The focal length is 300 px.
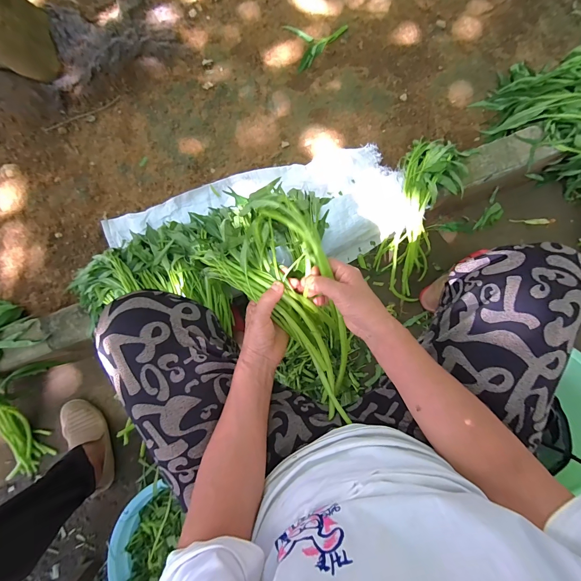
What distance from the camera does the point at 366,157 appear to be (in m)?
0.832

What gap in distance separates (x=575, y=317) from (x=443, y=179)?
490mm

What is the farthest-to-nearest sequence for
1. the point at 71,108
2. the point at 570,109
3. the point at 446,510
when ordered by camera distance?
the point at 71,108 > the point at 570,109 > the point at 446,510

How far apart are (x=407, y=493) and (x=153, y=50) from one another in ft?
3.975

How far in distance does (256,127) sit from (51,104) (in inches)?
22.25

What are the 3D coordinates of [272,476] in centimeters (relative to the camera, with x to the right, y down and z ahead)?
(-2.2, 23.0, 37.0)

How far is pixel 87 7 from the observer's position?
36.99 inches

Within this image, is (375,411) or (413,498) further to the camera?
(375,411)

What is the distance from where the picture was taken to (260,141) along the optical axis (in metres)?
0.898

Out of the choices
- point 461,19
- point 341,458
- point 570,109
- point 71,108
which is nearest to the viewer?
point 341,458

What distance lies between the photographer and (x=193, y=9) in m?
0.974

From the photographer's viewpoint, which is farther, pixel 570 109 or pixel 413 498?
pixel 570 109

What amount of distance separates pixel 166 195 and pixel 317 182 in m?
0.429

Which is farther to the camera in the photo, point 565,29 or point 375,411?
point 565,29

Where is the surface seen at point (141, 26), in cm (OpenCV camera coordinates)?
(-44.7, -79.4, 90.4)

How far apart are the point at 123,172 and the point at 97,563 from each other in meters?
0.975

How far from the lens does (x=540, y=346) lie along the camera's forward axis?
35.0 cm

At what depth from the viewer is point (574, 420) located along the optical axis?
683mm

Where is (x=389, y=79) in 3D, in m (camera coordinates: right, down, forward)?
(0.312, -0.661, 0.942)

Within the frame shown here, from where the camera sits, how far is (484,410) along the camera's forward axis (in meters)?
0.348

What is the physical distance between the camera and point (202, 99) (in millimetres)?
909

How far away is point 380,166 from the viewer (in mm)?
841

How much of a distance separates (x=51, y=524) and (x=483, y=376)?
755mm
